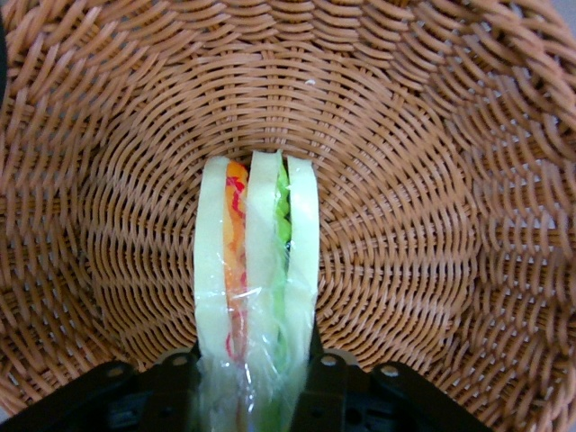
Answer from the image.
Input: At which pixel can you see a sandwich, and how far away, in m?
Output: [256, 251], 0.135 m
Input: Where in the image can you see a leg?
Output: I don't see a leg.
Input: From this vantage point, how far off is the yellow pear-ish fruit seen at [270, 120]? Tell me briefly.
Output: The camera can't see the yellow pear-ish fruit from here.
